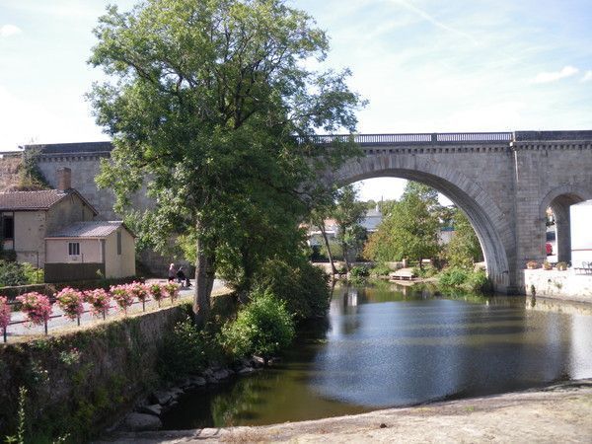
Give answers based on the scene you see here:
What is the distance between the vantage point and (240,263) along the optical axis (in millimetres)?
22812

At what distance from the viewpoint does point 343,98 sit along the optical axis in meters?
19.9

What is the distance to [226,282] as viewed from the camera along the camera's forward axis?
2470 cm

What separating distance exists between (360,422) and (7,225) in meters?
23.5

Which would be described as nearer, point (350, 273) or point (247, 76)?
point (247, 76)

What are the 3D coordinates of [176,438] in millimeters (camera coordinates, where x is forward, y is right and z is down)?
(10922, -2196, 3967)

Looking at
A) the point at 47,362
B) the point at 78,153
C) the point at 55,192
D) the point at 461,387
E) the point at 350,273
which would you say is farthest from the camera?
the point at 350,273

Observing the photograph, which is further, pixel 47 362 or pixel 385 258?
pixel 385 258

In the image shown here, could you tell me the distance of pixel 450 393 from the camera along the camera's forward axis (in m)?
15.2

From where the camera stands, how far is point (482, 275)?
4322 centimetres

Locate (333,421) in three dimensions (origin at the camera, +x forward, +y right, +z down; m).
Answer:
(12.15, 0.77, 4.07)

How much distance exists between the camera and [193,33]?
17234mm

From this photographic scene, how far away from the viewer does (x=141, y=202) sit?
36.9 metres

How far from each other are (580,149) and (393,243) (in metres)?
27.0

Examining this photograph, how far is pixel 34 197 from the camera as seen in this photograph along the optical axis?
29.8m

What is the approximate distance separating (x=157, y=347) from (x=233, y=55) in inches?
372

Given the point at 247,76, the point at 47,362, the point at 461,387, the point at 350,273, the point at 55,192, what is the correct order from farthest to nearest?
the point at 350,273 → the point at 55,192 → the point at 247,76 → the point at 461,387 → the point at 47,362

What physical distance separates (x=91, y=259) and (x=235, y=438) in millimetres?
19439

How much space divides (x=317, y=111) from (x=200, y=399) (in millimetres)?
10011

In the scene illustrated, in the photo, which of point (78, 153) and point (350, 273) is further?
point (350, 273)

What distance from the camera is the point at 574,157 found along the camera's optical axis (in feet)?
127

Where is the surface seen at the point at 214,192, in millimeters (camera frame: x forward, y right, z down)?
(17234, -2353, -841)

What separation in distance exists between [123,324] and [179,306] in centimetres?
441
